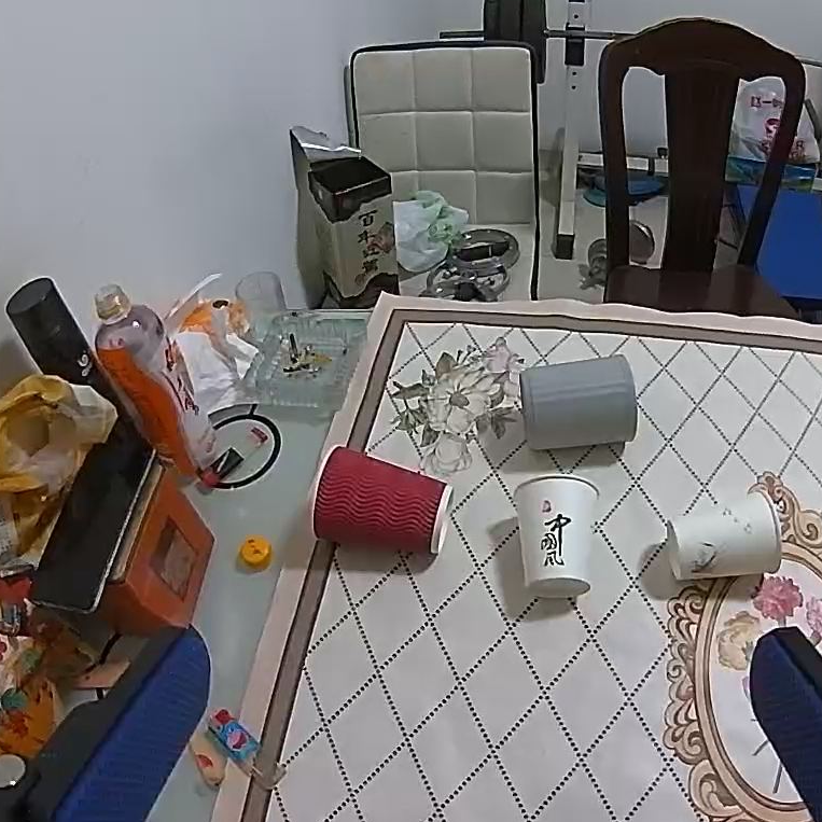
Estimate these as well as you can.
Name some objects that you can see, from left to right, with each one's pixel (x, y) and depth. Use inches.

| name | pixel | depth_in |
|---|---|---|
| black cylindrical bottle | [43, 321] | 19.1 |
| orange bottle | [134, 348] | 21.1 |
| cardboard box | [346, 230] | 45.2 |
| red paper cup | [361, 499] | 21.7 |
| white cushioned chair | [456, 121] | 52.9 |
| white paper cup | [557, 513] | 21.3 |
| gray cup | [586, 402] | 23.9 |
| dark wooden chair | [701, 63] | 42.6 |
| white paper cup | [741, 537] | 20.4 |

